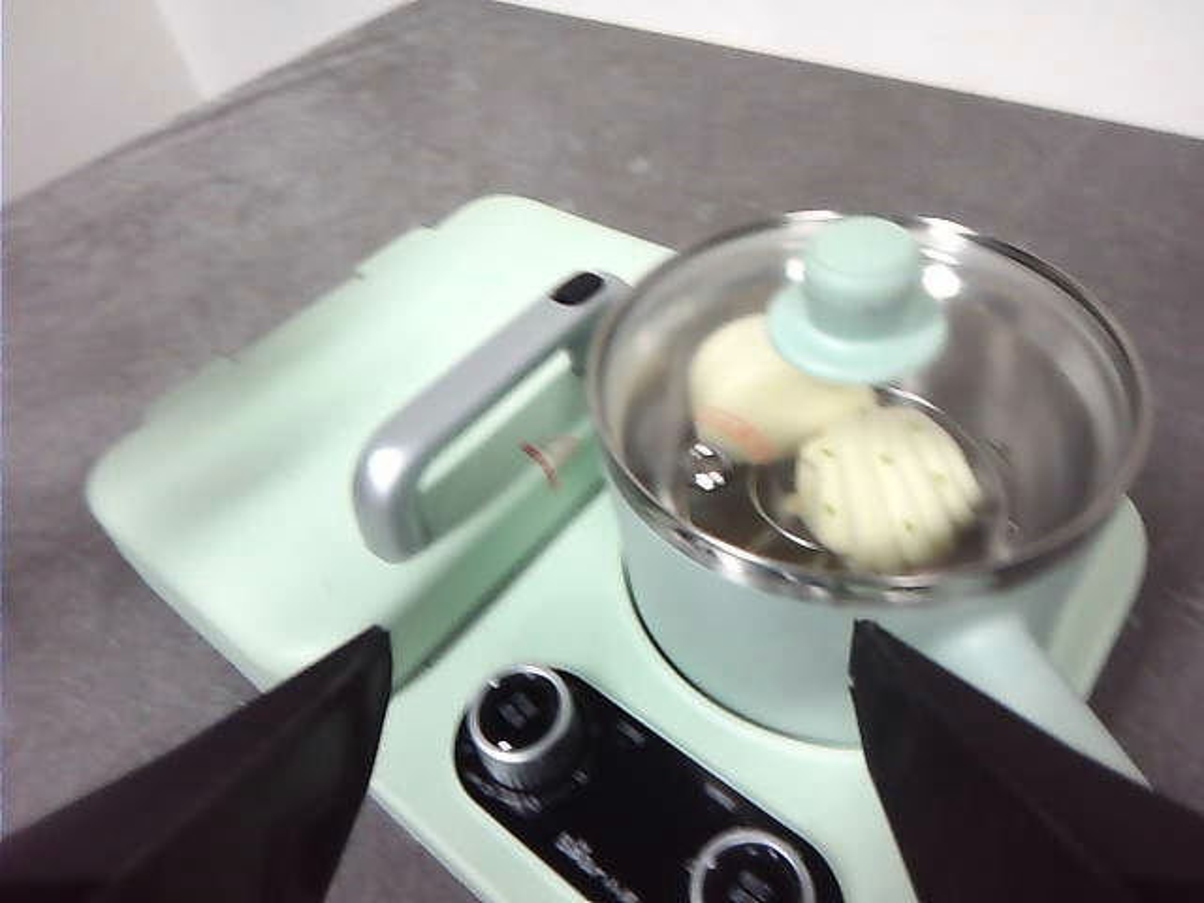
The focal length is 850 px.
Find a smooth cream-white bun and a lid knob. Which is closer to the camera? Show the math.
Smooth cream-white bun: at (755, 405), depth ≈ 28.7 cm
Lid knob: at (858, 320), depth ≈ 22.5 cm
Depths: 22.5 < 28.7
Closer: lid knob
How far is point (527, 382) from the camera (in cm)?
33.4
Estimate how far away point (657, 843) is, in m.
0.252
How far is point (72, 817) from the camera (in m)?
0.075
